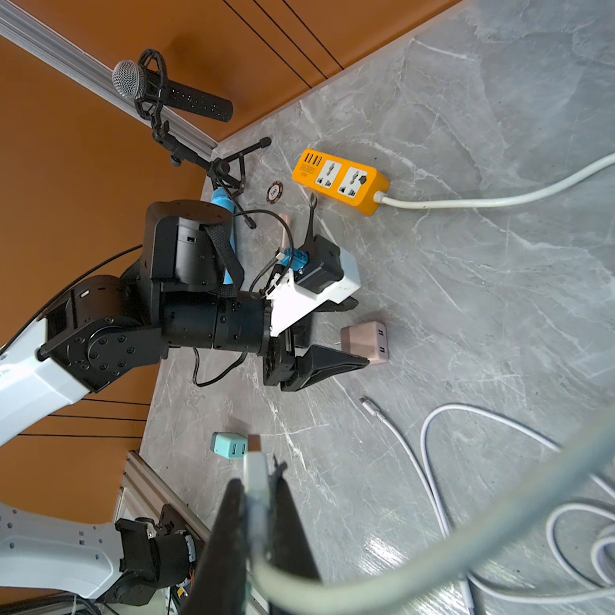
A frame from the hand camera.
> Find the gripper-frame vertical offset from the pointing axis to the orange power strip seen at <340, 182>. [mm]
13 mm up
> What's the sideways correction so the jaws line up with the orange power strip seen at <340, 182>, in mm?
107 mm to the right
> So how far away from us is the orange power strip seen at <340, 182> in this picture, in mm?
464 mm
